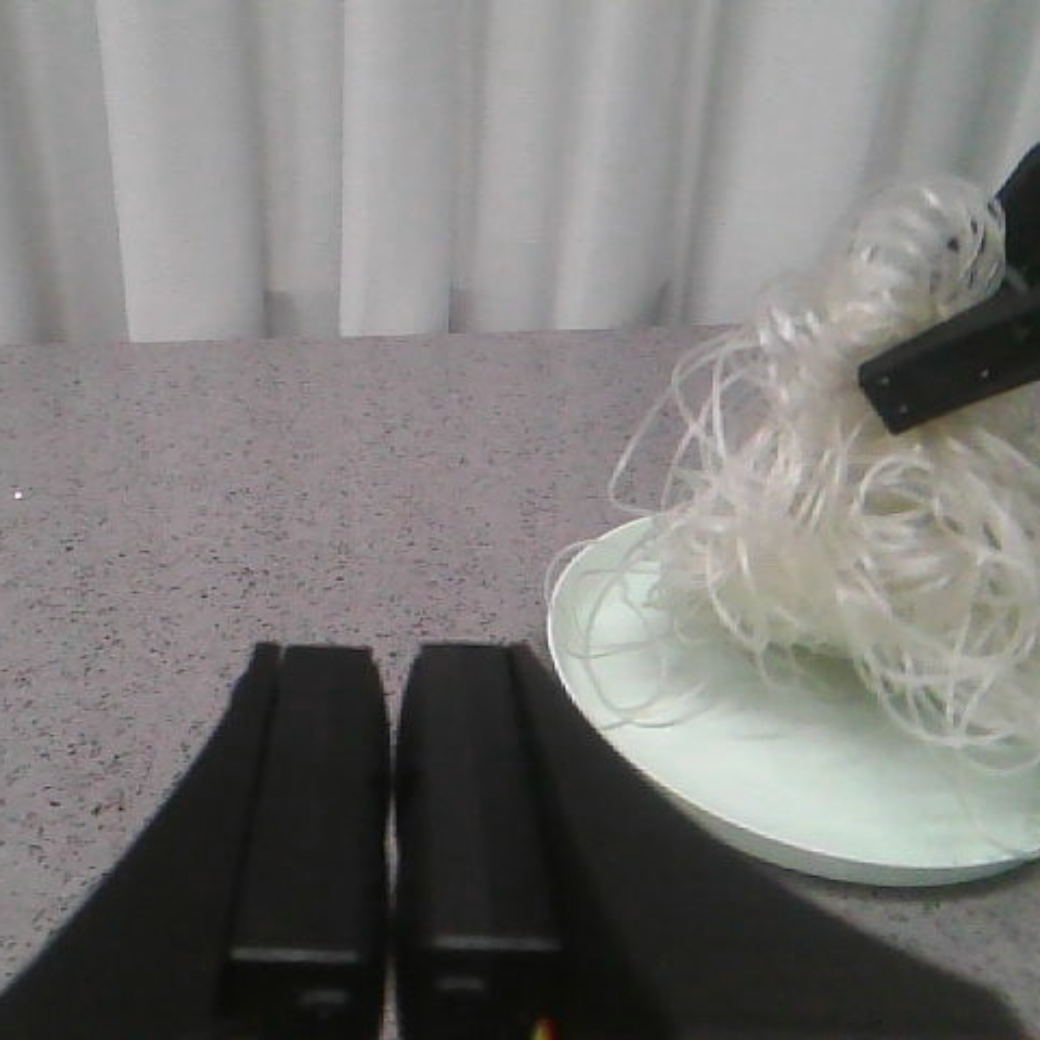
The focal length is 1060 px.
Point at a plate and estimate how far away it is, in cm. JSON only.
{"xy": [794, 768], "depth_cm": 34.3}
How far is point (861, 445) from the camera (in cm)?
31.0
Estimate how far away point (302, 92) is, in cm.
61.4
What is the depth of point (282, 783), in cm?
8.9
